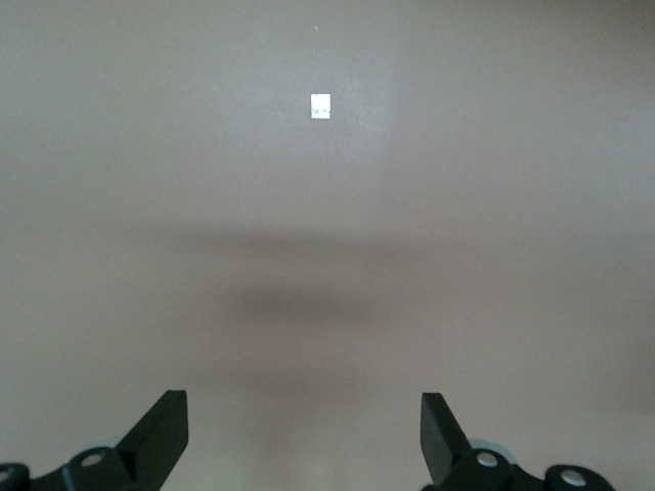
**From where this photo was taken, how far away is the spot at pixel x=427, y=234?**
~56cm

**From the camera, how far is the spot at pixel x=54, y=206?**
~53cm

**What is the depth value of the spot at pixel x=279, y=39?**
~49cm

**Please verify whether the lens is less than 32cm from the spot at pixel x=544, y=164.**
no

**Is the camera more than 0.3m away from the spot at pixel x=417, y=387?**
yes

